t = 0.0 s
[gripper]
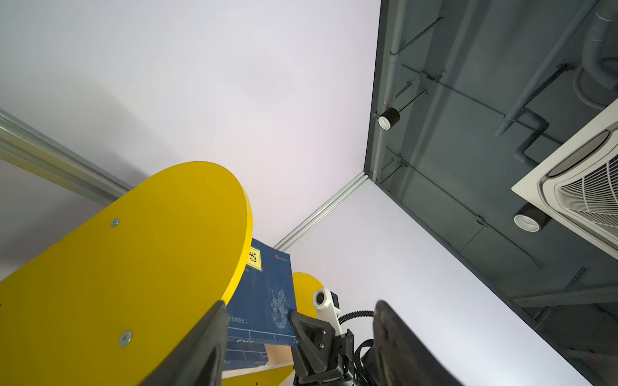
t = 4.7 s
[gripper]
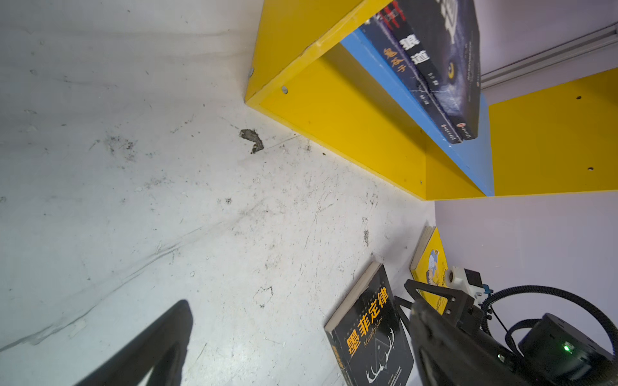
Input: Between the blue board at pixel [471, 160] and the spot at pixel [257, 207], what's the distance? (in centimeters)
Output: 35.2 centimeters
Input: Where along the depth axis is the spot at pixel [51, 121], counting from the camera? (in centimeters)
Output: 15.2 centimeters
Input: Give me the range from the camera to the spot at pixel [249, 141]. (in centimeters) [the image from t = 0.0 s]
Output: 43.7 centimeters
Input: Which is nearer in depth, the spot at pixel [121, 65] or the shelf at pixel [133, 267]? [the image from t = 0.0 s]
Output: the shelf at pixel [133, 267]
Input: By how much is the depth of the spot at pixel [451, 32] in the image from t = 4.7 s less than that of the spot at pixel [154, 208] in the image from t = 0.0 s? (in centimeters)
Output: 3.5 centimeters
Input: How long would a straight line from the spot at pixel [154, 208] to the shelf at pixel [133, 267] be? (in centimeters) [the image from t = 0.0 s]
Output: 6.1 centimeters
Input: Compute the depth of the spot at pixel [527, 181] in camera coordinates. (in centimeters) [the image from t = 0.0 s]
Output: 152.2 centimeters
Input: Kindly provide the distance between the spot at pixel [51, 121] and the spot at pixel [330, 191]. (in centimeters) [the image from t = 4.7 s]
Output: 29.1 centimeters
